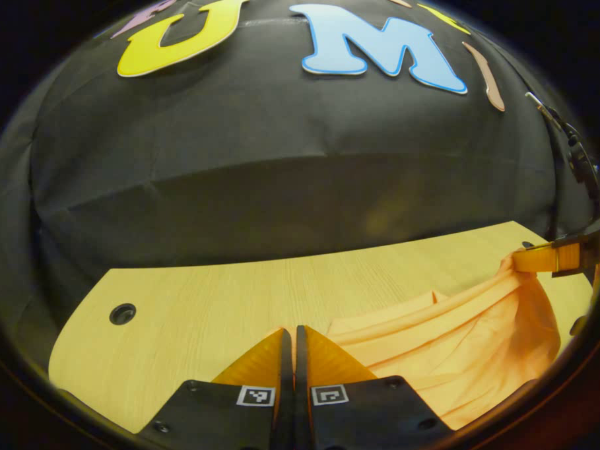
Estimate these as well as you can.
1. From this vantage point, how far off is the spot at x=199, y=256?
36.6 centimeters
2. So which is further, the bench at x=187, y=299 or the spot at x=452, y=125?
the spot at x=452, y=125
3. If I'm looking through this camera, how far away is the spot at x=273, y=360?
9.4 centimeters
